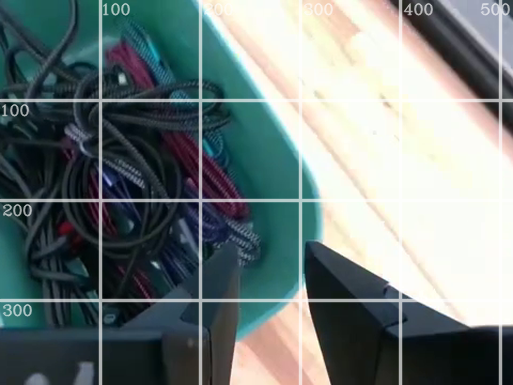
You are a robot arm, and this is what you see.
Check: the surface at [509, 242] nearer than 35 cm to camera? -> Yes.
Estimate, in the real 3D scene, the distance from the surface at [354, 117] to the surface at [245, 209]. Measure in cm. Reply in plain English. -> Measured in 3D, the distance from the surface at [354, 117] to the surface at [245, 209] is 12.5 cm.
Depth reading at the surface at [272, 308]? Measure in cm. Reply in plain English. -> In camera coordinates, the surface at [272, 308] has a depth of 14.8 cm.
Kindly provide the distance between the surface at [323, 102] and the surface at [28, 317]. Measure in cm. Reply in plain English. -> Going straight from the surface at [323, 102] to the surface at [28, 317] covers 25.8 cm.
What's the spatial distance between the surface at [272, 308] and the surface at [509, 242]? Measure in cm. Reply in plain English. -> Going straight from the surface at [272, 308] to the surface at [509, 242] covers 23.0 cm.
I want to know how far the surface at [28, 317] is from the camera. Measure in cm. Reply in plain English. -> Looking through the camera, the surface at [28, 317] is about 19.0 cm away.
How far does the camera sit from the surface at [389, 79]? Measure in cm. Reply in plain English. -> Measured from the camera, the surface at [389, 79] is 30.1 cm away.
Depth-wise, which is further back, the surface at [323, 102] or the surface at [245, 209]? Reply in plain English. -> Ranking the surface at [323, 102] and the surface at [245, 209] by depth, the farther comes out as the surface at [323, 102].
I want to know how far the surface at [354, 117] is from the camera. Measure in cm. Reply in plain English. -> In camera coordinates, the surface at [354, 117] has a depth of 29.3 cm.
